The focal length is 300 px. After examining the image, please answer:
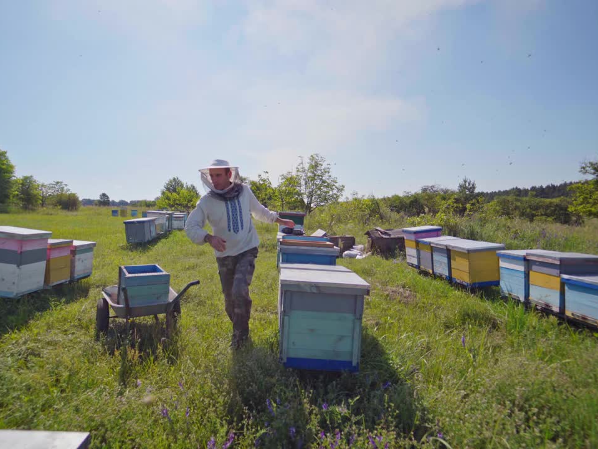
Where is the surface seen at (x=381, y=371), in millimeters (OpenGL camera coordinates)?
(725, -1320, -2788)

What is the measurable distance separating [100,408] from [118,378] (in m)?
0.43

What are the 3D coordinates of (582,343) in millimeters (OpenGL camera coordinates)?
(2817, -1190, -3265)

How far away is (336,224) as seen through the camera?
590 inches

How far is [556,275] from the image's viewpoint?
3.87 meters

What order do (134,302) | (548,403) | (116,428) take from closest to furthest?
(116,428) → (548,403) → (134,302)

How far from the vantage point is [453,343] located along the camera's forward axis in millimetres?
3332

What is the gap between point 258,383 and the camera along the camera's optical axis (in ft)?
7.89

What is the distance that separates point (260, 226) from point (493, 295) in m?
12.0

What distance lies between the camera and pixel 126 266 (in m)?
3.51

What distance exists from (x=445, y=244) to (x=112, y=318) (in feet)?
17.9

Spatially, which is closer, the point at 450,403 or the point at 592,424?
the point at 592,424

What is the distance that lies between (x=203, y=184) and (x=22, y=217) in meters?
25.5

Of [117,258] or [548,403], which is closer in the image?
[548,403]

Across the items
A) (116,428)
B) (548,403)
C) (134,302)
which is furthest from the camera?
(134,302)

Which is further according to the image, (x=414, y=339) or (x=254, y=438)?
(x=414, y=339)

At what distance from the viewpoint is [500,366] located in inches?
106

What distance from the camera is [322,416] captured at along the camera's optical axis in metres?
2.13

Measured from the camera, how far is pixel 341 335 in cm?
247

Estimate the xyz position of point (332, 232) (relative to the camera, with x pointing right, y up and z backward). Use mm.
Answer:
(1424, -377, -13522)

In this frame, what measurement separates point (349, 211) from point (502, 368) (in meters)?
13.5

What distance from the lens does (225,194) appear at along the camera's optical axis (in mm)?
3278

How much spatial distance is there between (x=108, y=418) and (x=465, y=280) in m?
5.19
